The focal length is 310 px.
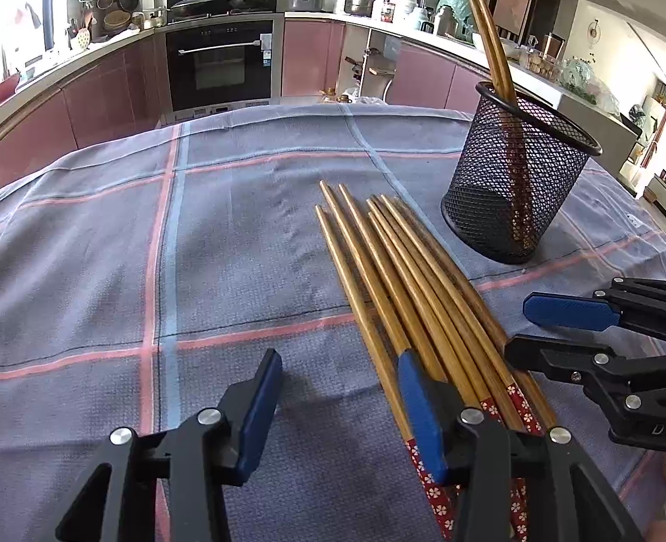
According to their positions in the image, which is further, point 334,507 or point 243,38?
point 243,38

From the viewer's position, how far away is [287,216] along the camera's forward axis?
189 millimetres

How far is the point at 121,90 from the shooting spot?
3.470 ft

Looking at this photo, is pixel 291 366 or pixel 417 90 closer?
pixel 291 366

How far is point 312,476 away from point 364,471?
2.0 centimetres

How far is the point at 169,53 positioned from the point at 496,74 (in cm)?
230.2

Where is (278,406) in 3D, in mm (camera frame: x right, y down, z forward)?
(-22, 53, 114)

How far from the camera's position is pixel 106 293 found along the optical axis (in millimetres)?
135

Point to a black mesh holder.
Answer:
(513, 185)

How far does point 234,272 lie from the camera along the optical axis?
15.6 centimetres

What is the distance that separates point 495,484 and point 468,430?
0.020 m

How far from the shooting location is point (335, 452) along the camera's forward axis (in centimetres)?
10.4

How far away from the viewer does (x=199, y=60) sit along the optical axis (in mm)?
1661

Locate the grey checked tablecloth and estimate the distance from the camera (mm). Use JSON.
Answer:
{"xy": [84, 266], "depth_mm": 145}

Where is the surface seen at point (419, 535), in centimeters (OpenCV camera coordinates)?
(3.2, 10.0, 8.2)

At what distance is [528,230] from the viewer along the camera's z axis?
16.9cm

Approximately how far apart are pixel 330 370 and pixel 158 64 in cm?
238.2

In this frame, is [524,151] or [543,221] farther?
[543,221]

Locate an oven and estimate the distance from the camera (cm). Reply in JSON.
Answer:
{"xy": [221, 64], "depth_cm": 174.9}

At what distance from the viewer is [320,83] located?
2.083 metres
